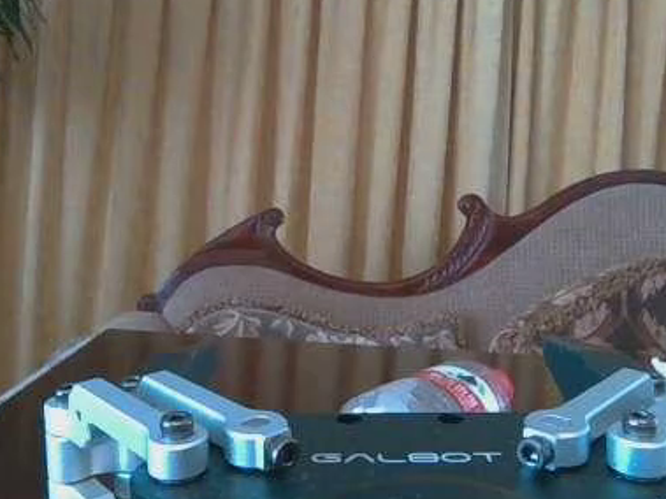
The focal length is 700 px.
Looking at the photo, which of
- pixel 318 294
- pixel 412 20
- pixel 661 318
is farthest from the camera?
pixel 412 20

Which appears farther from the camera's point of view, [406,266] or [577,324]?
[406,266]

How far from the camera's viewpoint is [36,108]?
241.1cm

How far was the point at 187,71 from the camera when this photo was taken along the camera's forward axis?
7.940ft

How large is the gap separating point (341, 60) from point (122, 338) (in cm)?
188.8

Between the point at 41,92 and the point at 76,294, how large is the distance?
0.724 meters

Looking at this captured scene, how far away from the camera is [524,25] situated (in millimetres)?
2437

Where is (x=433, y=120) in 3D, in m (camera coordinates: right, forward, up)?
(0.357, 2.425, 0.461)

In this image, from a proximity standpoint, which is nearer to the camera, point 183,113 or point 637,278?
point 637,278

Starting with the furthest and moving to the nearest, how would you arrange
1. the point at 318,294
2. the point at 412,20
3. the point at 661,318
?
the point at 412,20
the point at 318,294
the point at 661,318

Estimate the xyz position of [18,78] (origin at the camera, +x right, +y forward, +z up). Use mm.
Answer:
(-1105, 2405, 603)

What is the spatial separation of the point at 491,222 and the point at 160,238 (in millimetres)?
1194

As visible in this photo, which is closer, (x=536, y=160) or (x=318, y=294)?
(x=318, y=294)

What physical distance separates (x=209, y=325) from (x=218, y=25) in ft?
4.052

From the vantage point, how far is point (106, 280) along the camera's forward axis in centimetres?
251.0

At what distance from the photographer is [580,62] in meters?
2.499

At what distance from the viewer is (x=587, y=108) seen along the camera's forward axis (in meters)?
2.506

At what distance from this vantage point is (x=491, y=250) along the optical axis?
1.967m

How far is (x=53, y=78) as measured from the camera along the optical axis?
240.3 centimetres

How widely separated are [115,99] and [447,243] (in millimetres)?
1280

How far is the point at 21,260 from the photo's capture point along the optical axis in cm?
243.9

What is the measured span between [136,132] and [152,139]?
6.0 cm

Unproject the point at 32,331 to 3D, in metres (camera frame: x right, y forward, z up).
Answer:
(-1.052, 2.472, -0.283)
